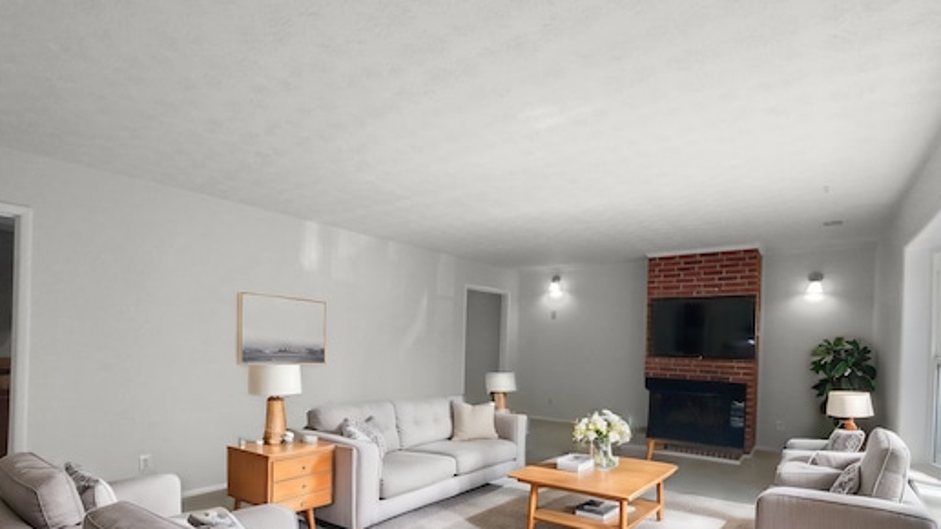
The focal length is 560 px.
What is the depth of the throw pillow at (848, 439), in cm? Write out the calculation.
Endpoints: (828, 438), (864, 441)
True size ≈ 25.9 cm
Size in the image = sqrt((864 - 828)^2 + (441 - 438)^2) = 36 px
Depth = focal length * true size / size in the image = 560 * 25.9 / 36 = 402.9 cm
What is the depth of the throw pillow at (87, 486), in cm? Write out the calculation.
Endpoints: (69, 461), (93, 509)
True size ≈ 20.7 cm
Size in the image = sqrt((93 - 69)^2 + (509 - 461)^2) = 54 px
Depth = focal length * true size / size in the image = 560 * 20.7 / 54 = 214.7 cm
